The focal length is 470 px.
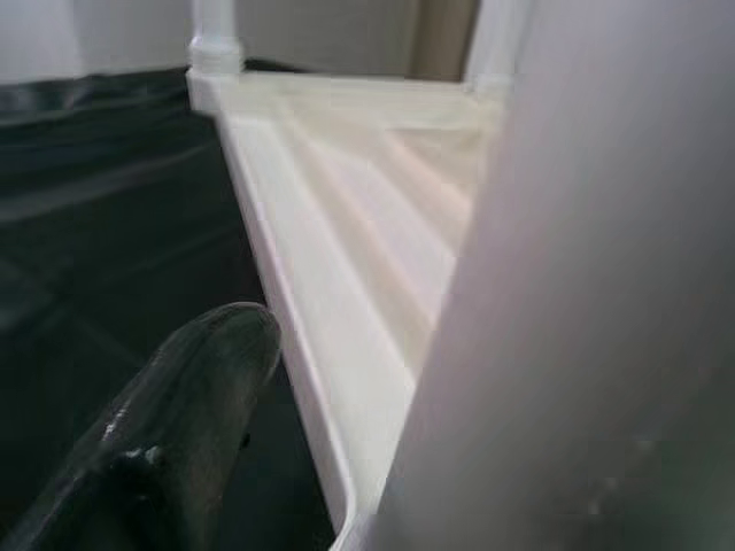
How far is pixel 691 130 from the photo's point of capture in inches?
2.11

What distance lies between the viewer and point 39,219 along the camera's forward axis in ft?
0.873

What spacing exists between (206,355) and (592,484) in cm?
6.1

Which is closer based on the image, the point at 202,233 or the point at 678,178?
the point at 678,178

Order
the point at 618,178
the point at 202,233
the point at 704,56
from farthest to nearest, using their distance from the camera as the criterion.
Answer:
1. the point at 202,233
2. the point at 618,178
3. the point at 704,56

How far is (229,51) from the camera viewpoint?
436 millimetres

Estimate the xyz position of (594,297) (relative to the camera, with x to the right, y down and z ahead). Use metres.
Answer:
(0.031, 0.004, 0.065)

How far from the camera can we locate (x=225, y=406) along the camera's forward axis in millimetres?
72

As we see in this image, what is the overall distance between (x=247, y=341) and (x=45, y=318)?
6.49 inches

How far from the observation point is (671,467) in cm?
6.1

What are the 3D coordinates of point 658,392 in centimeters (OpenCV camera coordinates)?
(3.6, 1.5, 5.8)

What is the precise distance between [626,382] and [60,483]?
0.071 meters

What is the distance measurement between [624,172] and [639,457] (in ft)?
0.127

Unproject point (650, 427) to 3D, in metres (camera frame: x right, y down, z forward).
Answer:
(0.037, 0.020, 0.061)

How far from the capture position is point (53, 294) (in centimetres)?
21.3

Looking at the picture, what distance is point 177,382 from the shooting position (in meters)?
0.065

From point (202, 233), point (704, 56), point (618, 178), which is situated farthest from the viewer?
point (202, 233)

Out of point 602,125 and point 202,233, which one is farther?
point 202,233

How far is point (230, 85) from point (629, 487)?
45.6 cm

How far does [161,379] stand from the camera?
0.212 ft

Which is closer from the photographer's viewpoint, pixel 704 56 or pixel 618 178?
pixel 704 56

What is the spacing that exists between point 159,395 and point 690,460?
0.230 feet

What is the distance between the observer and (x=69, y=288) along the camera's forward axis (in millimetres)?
217
